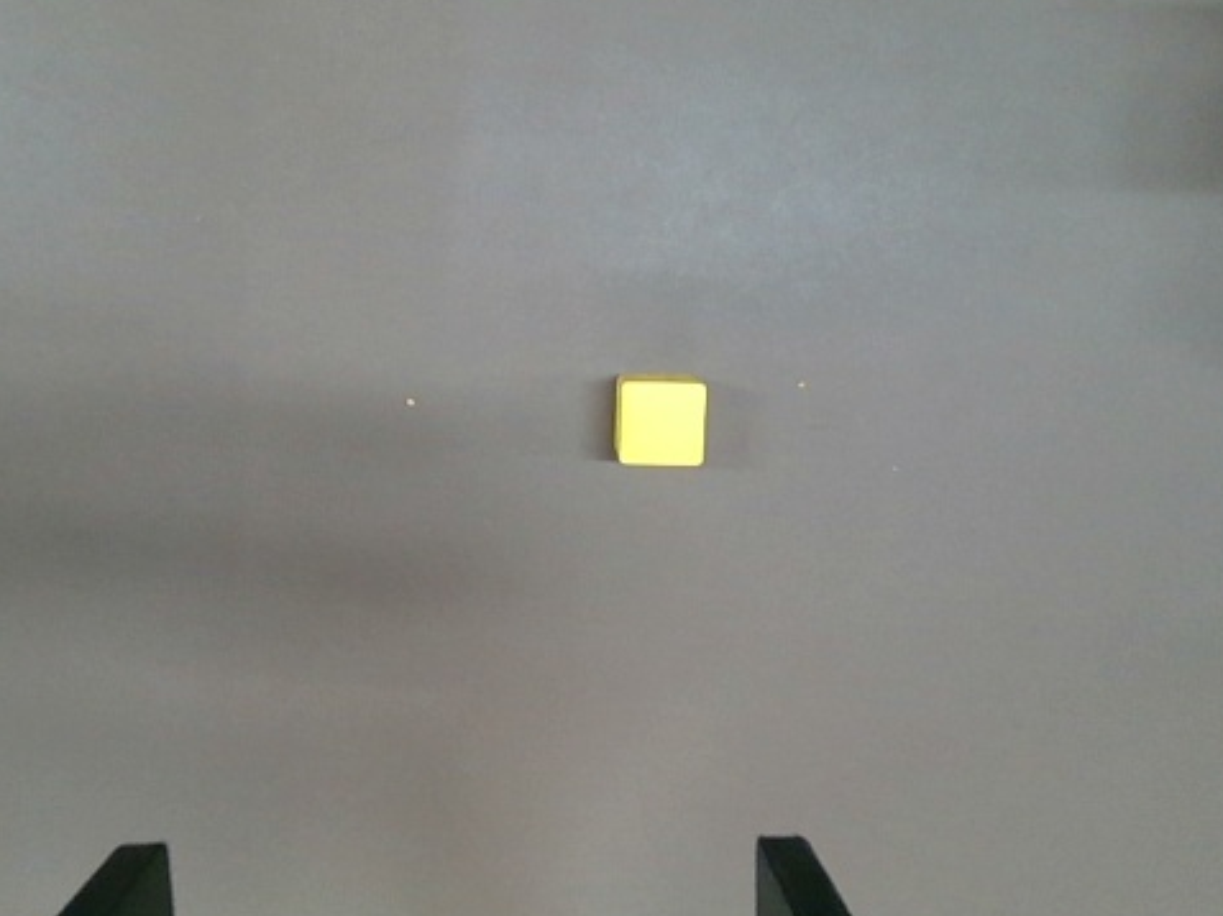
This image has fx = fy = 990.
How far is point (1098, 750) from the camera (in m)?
0.67
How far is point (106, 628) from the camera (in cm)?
67.3
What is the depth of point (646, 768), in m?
0.68
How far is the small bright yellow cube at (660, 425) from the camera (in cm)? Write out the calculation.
Physical size ≈ 5.3 cm
Edge pixels: (660, 374), (660, 464)
Size in pixels = 464 - 374 = 90 px
Depth = focal length × physical size / size in pixels = 990 × 5.3 / 90 = 58.3 cm
